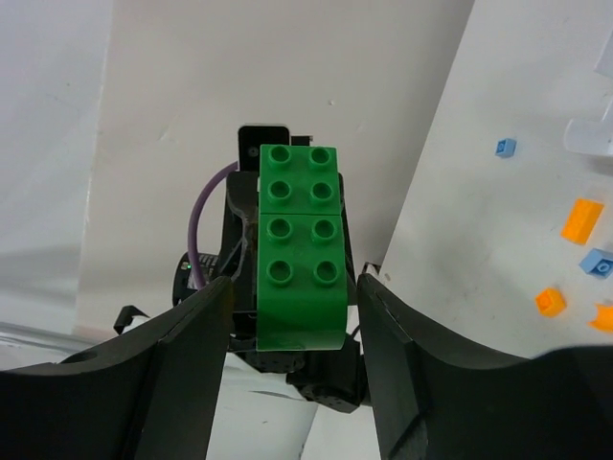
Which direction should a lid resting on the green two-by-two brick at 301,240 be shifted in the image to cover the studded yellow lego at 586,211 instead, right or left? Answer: Right
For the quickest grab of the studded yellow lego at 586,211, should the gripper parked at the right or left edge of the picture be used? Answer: Right
